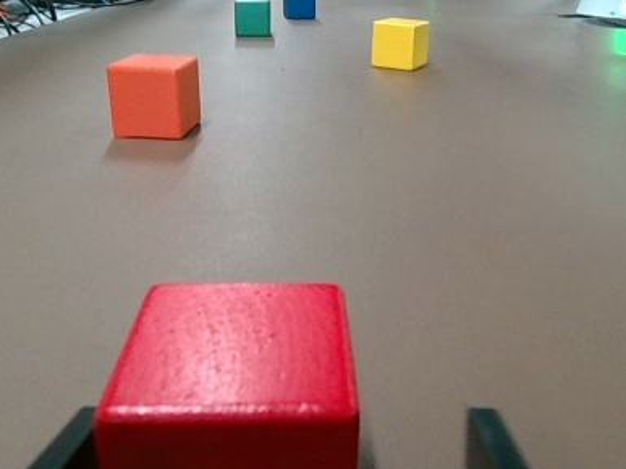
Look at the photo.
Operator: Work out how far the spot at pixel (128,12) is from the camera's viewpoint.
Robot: 114.2 cm
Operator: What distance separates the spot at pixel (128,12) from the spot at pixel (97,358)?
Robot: 107.0 cm
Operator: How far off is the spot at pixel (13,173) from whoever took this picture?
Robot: 36.5 cm
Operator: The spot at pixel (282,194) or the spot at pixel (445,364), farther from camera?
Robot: the spot at pixel (282,194)
